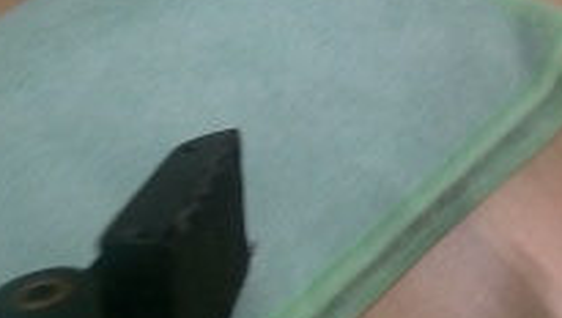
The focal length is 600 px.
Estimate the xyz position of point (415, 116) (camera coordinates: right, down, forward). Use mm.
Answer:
(33, -10, 141)

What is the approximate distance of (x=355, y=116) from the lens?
143mm

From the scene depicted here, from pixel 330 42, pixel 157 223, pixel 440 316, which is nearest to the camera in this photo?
pixel 157 223

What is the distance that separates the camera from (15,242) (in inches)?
5.55

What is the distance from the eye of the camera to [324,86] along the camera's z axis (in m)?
0.147

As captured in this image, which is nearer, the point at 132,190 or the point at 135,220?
the point at 135,220

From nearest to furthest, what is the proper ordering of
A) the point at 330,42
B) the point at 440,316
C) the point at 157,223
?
the point at 157,223 < the point at 440,316 < the point at 330,42

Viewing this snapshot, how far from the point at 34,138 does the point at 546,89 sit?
0.414ft

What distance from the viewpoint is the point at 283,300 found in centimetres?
12.8

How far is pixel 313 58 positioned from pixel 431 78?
30 millimetres

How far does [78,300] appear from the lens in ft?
0.223

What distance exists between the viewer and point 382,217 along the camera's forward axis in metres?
0.133

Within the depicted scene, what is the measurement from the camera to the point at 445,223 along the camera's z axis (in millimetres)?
136

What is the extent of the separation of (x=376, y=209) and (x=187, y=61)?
0.062 m

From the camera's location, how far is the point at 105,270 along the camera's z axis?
0.235 feet

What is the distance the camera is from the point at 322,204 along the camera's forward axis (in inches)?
5.36

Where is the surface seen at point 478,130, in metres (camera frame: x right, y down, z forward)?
(0.047, -0.007, 0.138)

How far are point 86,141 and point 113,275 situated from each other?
8.6 cm

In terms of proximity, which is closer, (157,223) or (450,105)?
(157,223)

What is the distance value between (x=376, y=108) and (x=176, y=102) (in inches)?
1.95

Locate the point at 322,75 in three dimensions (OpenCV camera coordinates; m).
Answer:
(0.011, -0.021, 0.149)

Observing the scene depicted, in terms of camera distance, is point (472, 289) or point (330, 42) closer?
point (472, 289)
